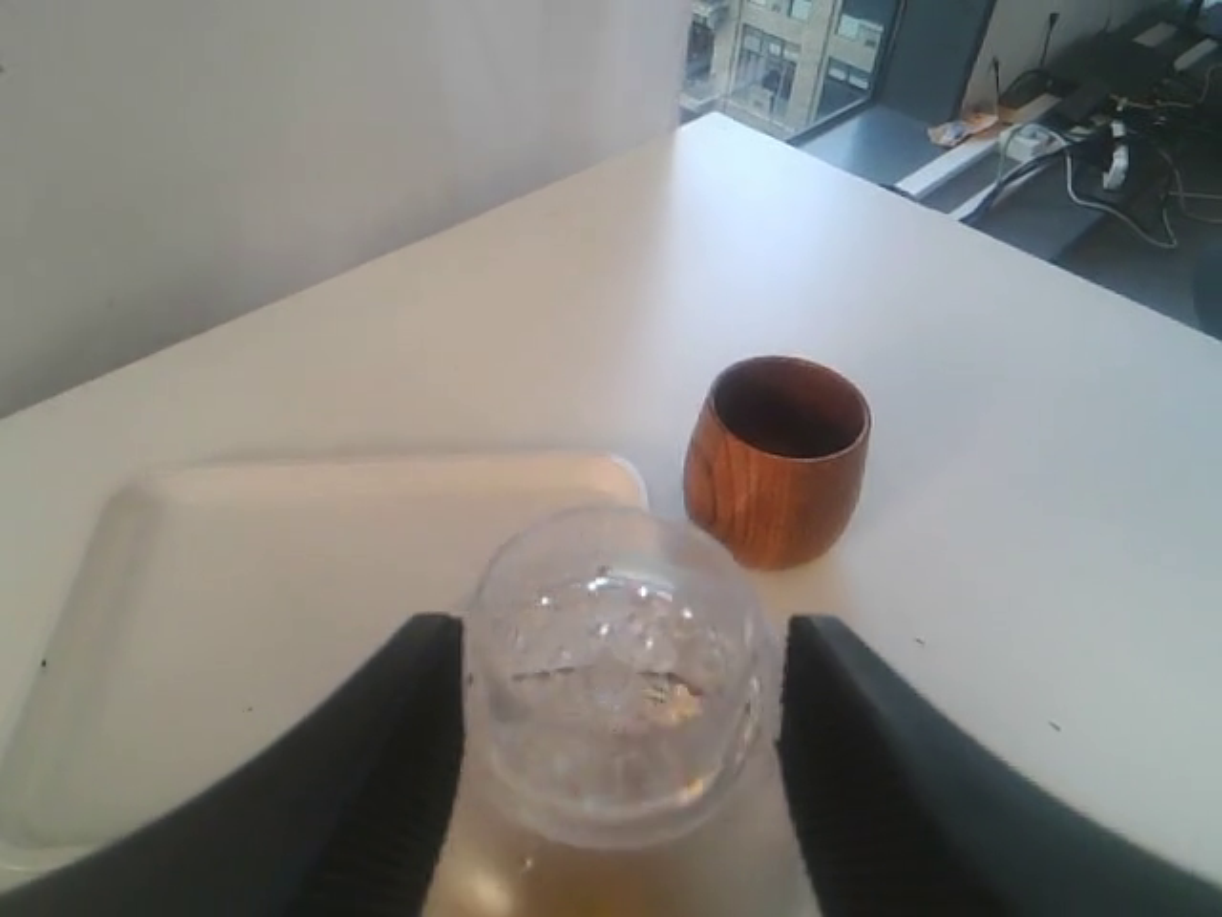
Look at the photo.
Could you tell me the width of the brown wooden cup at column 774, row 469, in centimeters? 7.0 centimeters
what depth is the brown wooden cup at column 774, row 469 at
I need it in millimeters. 365 millimeters
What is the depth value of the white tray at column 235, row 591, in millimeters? 394 millimeters
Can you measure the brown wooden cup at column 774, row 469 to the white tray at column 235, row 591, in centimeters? 22.8 centimeters
